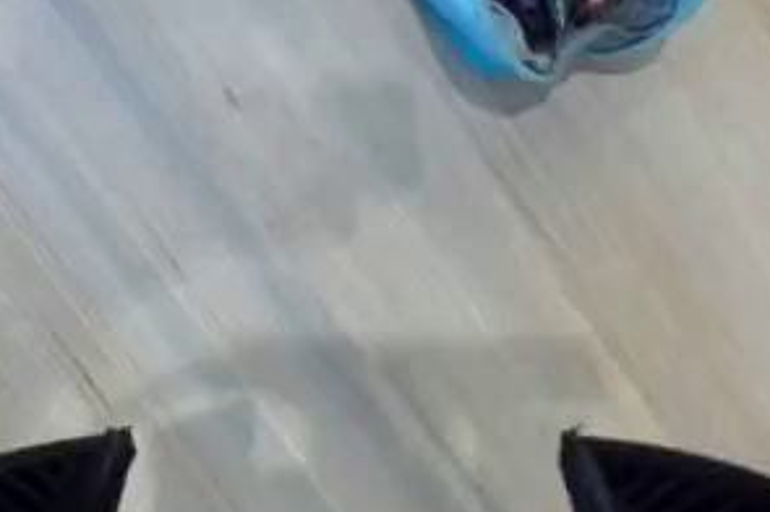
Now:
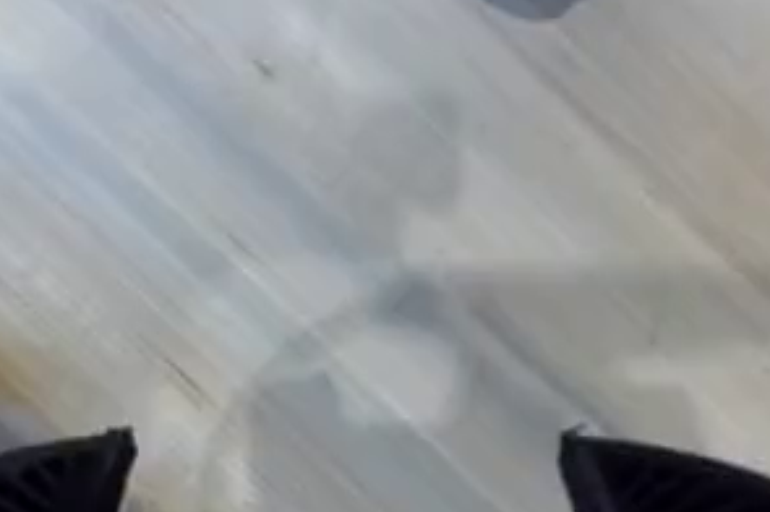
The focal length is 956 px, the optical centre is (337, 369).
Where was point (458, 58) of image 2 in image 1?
[417, 132]
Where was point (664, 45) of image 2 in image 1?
[603, 164]
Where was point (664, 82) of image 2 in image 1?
[597, 197]
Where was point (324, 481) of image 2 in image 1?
[208, 509]
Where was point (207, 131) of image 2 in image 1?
[163, 144]
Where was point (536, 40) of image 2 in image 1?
[492, 132]
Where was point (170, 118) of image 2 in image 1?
[128, 123]
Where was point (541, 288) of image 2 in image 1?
[452, 362]
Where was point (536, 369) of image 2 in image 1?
[432, 437]
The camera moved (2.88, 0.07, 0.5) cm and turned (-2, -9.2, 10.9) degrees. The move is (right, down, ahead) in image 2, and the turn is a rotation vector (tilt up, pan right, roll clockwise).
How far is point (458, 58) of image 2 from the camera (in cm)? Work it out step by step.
Match in image 1: (417, 132)
Lens distortion: small
With the camera's turn undone = (417, 132) rotated by (2, 9.2, -10.9) degrees = (524, 64)
Shift in x = 524 - 458 = 66 px
Pixels from centre = 524 - 337 = 187 px
Depth = (focal length × move right - pixels from centre × move ahead) / shift = (956 × 2.88 - 187 × 0.5) / 66 = (2753.28 - 93.5) / 66 = 2659.78 / 66 = 40.3 cm
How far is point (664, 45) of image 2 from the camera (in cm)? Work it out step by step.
Match in image 1: (603, 164)
Lens distortion: small
With the camera's turn undone = (603, 164) rotated by (2, 9.2, -10.9) degrees = (729, 51)
Shift in x = 729 - 664 = 65 px
Pixels from centre = 729 - 337 = 392 px
Depth = (focal length × move right - pixels from centre × move ahead) / shift = (956 × 2.88 - 392 × 0.5) / 65 = (2753.28 - 196) / 65 = 2557.28 / 65 = 39.3 cm
